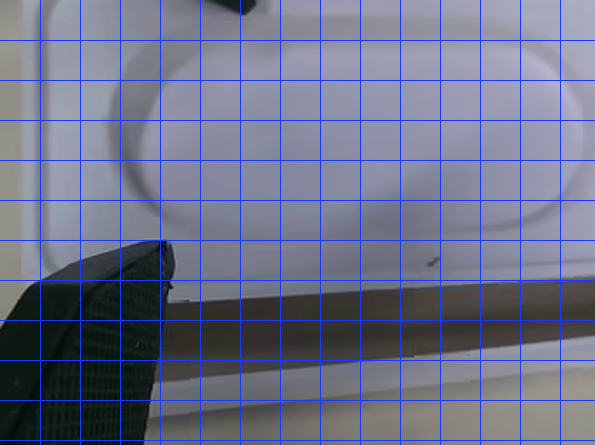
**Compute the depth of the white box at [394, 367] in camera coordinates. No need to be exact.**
166 millimeters.

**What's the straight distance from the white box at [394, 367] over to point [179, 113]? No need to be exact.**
82 millimeters.

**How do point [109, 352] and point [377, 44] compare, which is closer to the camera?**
Point [109, 352].

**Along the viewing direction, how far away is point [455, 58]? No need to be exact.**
188 millimeters.

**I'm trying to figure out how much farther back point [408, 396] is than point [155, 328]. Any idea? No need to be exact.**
71 millimeters.

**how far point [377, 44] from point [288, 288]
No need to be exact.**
72 millimeters.

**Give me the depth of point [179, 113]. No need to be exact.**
174 millimeters.

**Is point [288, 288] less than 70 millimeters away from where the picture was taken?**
No.

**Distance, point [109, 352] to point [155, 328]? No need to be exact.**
18 millimeters.

